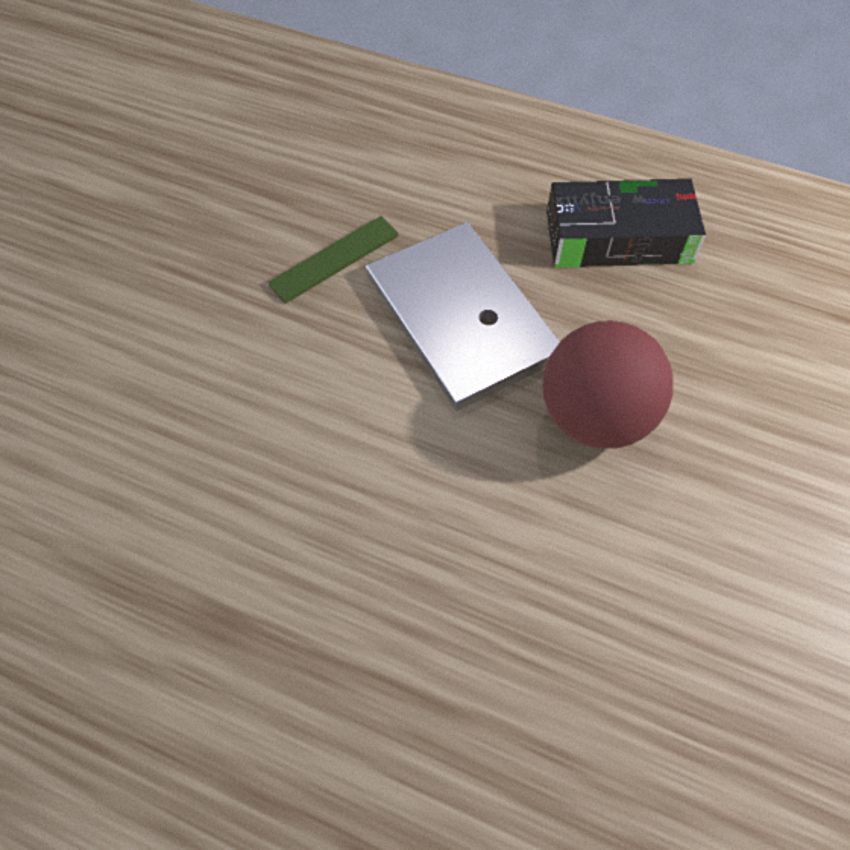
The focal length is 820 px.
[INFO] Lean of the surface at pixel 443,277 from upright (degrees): 90°
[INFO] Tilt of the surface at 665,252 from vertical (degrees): 0°
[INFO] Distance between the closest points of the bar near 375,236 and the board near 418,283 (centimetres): 1.1 centimeters
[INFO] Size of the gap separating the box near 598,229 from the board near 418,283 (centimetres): 2.7 centimeters
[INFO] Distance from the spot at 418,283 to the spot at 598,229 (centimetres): 9.5 centimeters
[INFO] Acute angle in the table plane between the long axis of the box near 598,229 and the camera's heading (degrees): 89°
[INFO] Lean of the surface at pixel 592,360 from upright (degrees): 66°
